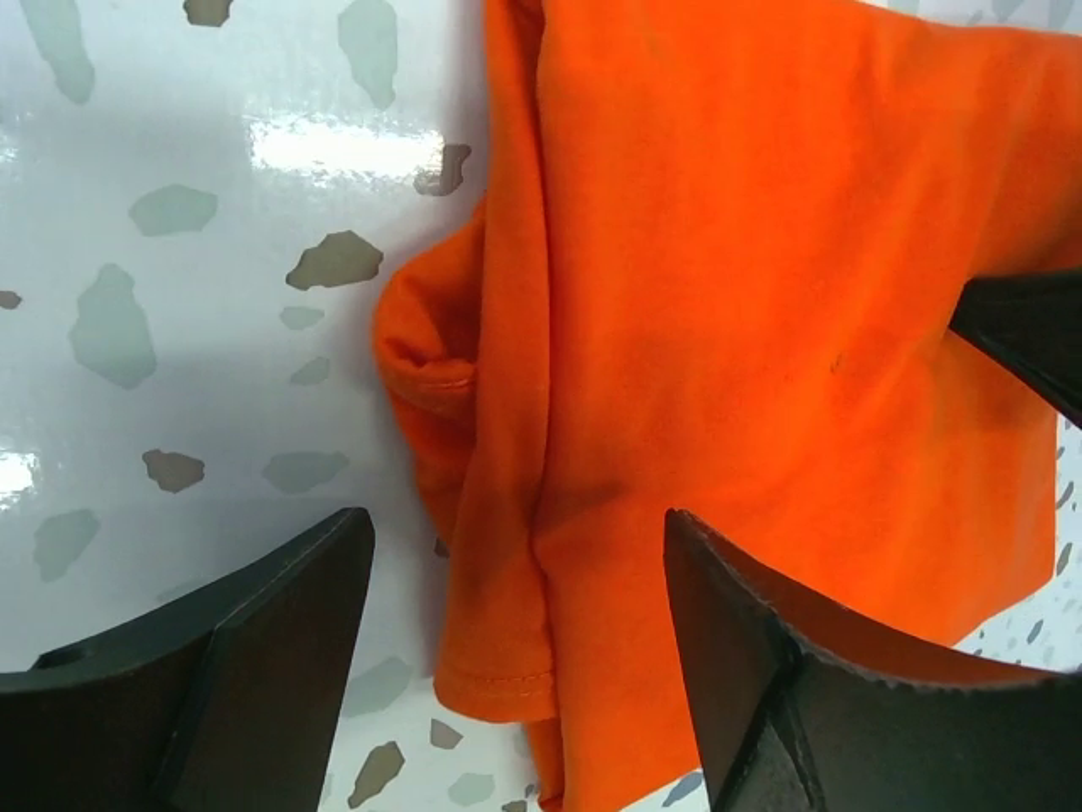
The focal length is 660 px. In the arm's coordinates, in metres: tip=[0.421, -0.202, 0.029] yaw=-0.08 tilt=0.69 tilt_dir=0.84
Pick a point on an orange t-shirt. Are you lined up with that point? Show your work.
Orange t-shirt: at (688, 303)
Going straight down, the gripper lands at: (514, 519)
Gap right in the picture: about 0.041 m
Gap up in the picture: about 0.047 m
Picture right, in the arm's axes = (cos(yaw), sin(yaw)) = (cos(-0.08), sin(-0.08)) = (0.997, -0.080)
Picture up, in the arm's axes = (-sin(yaw), cos(yaw)) = (0.080, 0.997)
Move = gap right * picture right + gap up * picture up = 0.041 * (0.997, -0.080) + 0.047 * (0.080, 0.997) = (0.045, 0.044) m
Target = tip + move = (0.421, -0.202) + (0.045, 0.044) = (0.466, -0.158) m
Distance to move = sqrt(0.045^2 + 0.044^2) = 0.063 m
Lined up (within 0.02 m)? 0.063 >= 0.02, so no
